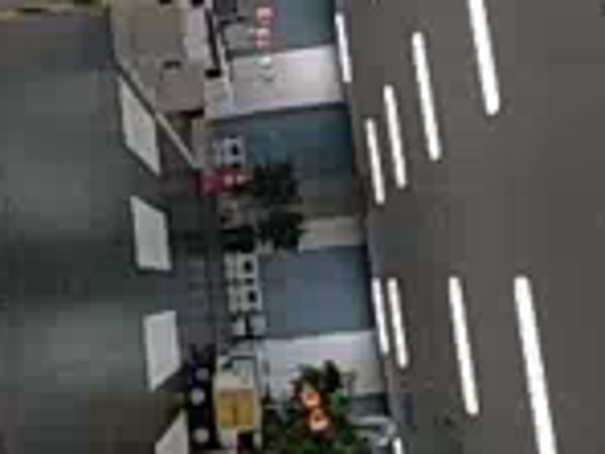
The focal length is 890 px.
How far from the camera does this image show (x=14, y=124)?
3.689 m

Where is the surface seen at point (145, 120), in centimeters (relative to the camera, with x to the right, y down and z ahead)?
(-150.4, -100.5, 828.3)

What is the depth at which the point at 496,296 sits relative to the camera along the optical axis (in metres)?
7.473

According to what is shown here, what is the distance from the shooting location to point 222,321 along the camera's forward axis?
11036mm

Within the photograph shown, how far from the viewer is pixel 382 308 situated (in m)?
11.212

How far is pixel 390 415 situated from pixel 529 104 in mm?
6087

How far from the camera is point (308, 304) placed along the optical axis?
11275mm

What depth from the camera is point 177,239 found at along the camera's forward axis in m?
9.808

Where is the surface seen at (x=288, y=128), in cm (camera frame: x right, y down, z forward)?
(-22.9, -125.1, 1141.9)

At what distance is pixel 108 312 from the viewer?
543.4 centimetres

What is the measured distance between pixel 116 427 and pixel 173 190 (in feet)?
16.561

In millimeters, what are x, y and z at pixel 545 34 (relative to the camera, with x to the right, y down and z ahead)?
(1358, -1117, 5417)

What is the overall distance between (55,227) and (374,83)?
6073 millimetres

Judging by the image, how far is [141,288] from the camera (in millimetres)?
6787

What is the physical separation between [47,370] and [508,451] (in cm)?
475.4

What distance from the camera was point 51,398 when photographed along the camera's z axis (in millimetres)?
3883

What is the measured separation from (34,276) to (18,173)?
1.551 feet
